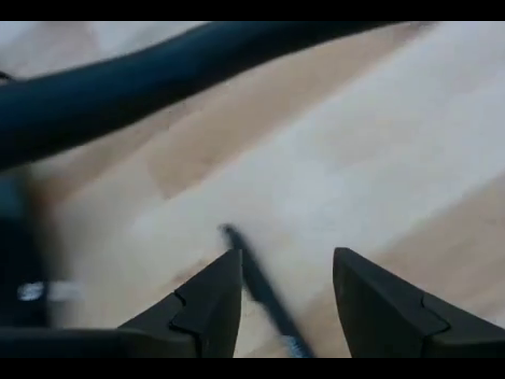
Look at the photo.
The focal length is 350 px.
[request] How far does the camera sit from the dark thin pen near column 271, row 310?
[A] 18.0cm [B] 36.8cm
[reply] [A]
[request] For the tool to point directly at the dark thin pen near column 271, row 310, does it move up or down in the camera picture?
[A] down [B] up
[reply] [A]
